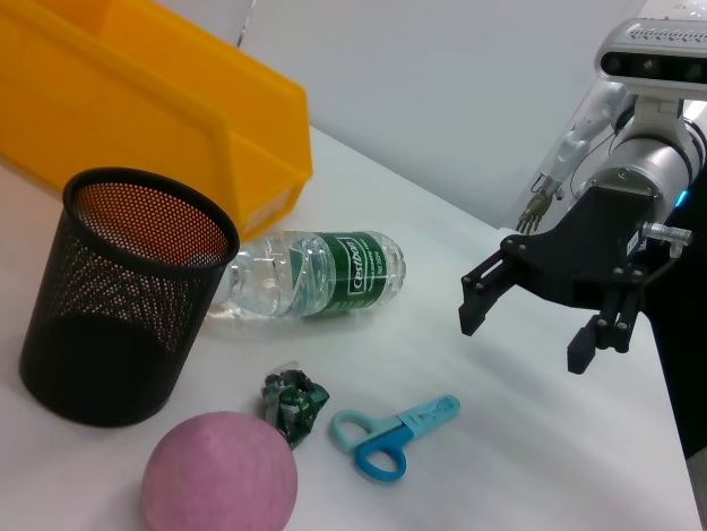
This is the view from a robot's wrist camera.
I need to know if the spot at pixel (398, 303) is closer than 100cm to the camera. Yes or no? Yes.
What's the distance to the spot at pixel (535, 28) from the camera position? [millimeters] 775mm.
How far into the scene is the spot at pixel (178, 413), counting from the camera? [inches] 14.7in.
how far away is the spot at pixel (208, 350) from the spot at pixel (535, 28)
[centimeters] 55.4cm.
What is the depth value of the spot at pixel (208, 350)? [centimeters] 42.6cm.
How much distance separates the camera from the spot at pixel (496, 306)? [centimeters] 66.0cm.
